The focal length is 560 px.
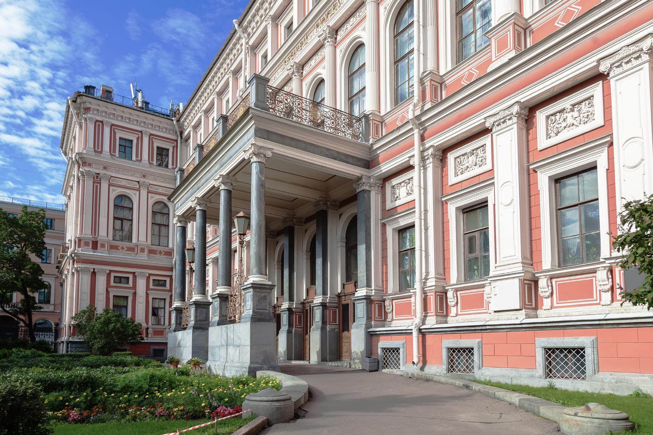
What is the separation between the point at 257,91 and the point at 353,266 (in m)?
6.64

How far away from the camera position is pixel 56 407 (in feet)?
29.6

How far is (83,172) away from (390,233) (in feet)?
77.9

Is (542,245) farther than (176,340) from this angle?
No

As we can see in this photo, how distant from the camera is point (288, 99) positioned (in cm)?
1602

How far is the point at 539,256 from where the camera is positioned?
11.5m

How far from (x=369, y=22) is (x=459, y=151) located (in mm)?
5845

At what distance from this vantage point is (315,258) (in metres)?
20.3

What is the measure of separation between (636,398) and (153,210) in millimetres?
31976

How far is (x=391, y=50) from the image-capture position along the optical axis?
16.8 meters

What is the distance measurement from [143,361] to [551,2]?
54.2 feet

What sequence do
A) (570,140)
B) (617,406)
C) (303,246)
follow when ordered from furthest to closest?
(303,246)
(570,140)
(617,406)

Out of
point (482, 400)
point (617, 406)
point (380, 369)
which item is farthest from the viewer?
point (380, 369)

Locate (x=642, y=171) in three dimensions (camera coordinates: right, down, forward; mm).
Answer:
(5266, -763, 9367)

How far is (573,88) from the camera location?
1115 cm

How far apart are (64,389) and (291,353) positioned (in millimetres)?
10761

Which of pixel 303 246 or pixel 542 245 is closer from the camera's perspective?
pixel 542 245

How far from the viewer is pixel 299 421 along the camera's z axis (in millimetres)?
7551

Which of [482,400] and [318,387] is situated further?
[318,387]

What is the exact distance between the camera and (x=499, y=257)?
39.6 ft

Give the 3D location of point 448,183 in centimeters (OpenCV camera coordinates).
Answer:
(310, -85, 1423)

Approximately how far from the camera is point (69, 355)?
74.1ft

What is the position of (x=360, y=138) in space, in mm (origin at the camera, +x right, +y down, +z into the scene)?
(1020, -2376, 17000)
